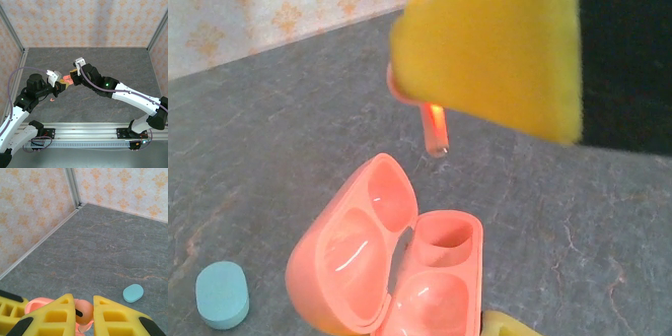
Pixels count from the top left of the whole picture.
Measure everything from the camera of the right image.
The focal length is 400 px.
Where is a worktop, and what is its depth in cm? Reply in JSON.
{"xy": [587, 238], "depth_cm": 49.5}
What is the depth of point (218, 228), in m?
0.42
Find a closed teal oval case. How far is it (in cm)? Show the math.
Position in the image: (223, 295)
Edge pixels: (222, 261), (222, 330)
Apparent size = 330 - 261 = 69 px
Physical size: about 6.1 cm
Distance = focal length * physical size / apparent size = 400 * 6.1 / 69 = 35.4 cm
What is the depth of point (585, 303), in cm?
43.0
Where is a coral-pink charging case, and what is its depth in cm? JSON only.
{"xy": [423, 330], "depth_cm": 8.1}
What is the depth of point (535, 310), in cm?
41.4
